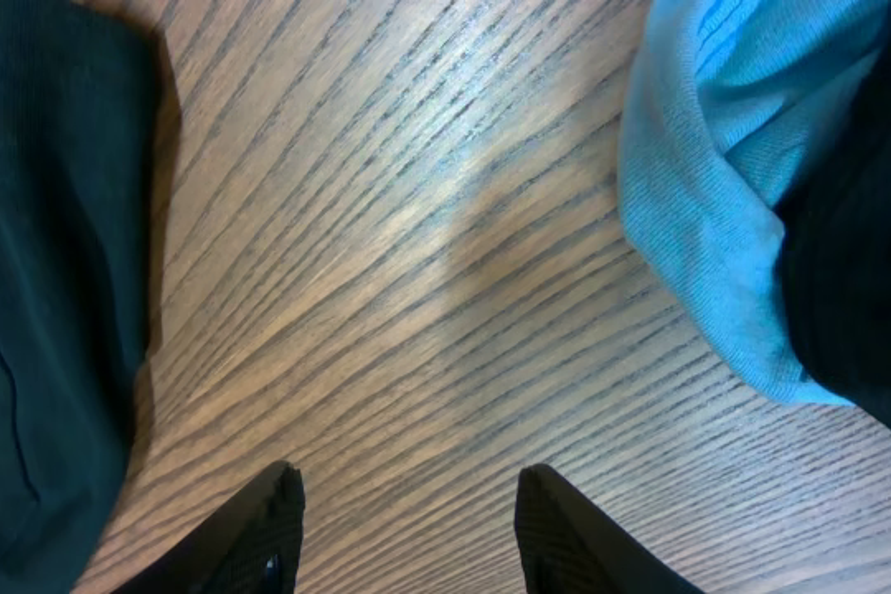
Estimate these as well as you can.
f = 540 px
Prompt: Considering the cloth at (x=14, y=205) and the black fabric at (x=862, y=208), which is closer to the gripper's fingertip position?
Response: black fabric

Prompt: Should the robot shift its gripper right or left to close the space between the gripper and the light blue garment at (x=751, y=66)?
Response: right

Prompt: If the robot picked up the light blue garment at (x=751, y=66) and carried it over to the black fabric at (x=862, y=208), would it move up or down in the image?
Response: down

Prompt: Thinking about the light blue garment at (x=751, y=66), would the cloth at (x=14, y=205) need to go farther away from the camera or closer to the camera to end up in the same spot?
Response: closer

